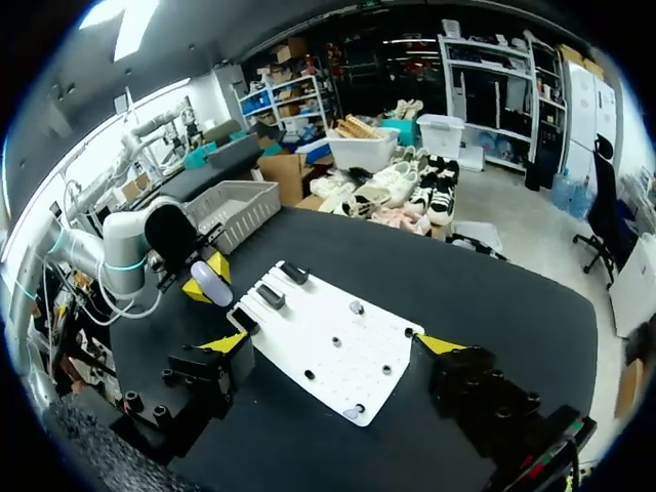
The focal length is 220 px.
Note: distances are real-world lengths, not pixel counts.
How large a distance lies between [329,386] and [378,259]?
24.0 centimetres

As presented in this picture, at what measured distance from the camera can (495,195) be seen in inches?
67.44

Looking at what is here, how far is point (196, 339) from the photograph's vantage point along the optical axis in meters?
0.332

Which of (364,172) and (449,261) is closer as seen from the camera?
(449,261)

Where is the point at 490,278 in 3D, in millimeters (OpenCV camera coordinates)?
(280, 37, 308)

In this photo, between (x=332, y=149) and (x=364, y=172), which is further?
(x=332, y=149)

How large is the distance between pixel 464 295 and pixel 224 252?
1.722 feet

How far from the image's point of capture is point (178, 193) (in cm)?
117.6

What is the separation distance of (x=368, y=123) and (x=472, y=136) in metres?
1.790

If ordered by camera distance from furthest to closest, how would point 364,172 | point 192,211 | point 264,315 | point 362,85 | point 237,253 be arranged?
point 362,85 > point 364,172 > point 192,211 > point 237,253 > point 264,315

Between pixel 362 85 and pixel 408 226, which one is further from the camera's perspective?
pixel 362 85

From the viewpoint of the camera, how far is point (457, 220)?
5.012 ft

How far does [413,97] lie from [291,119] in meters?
2.111

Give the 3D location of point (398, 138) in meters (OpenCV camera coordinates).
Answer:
(0.431, -0.780, 1.223)

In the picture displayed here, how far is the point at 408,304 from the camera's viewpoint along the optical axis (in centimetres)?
31.5

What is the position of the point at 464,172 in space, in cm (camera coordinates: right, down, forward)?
(160.7, -103.0, 212.8)

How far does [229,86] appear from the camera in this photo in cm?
336.0

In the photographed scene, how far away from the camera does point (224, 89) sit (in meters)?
3.331

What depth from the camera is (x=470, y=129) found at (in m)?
2.113

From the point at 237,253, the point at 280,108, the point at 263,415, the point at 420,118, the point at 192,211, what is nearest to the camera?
the point at 263,415

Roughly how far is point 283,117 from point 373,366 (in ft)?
14.169

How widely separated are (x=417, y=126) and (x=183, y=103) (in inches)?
63.94

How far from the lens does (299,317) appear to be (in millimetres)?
329
